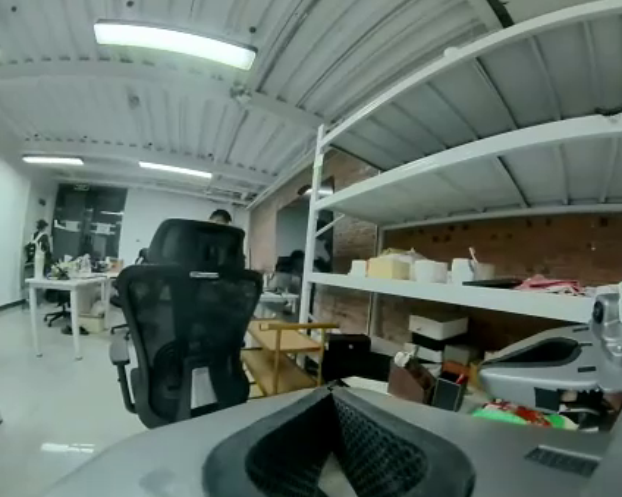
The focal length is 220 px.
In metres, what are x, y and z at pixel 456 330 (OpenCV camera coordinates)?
(0.694, 0.375, 0.880)

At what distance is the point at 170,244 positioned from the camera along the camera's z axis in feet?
2.08

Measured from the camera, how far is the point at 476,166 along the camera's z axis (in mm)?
616

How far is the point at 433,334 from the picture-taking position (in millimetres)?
866

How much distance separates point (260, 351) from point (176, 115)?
306.7 centimetres

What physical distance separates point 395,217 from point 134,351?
2758 mm

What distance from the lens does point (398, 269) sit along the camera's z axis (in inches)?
32.69

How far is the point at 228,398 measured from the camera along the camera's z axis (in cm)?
75.1

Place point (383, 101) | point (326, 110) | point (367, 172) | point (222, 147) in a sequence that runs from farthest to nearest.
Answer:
1. point (222, 147)
2. point (326, 110)
3. point (367, 172)
4. point (383, 101)

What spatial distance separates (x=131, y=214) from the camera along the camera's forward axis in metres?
4.11

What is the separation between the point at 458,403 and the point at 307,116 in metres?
2.88

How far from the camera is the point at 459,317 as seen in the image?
94.2 centimetres

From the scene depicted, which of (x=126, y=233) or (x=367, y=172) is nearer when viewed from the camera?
(x=367, y=172)

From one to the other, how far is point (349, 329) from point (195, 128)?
10.830 feet

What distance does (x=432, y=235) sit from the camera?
1305 mm

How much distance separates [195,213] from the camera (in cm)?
476.5

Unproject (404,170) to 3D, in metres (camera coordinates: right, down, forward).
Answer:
(0.332, -0.289, 0.759)

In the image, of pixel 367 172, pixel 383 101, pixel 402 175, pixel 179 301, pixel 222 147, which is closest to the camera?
pixel 179 301

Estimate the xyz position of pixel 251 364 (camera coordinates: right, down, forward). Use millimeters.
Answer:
(-362, 679, 1185)

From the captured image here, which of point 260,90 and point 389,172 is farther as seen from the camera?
point 260,90

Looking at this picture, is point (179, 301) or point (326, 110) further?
point (326, 110)

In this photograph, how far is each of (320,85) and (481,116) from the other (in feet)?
5.74

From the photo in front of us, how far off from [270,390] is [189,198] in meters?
4.93
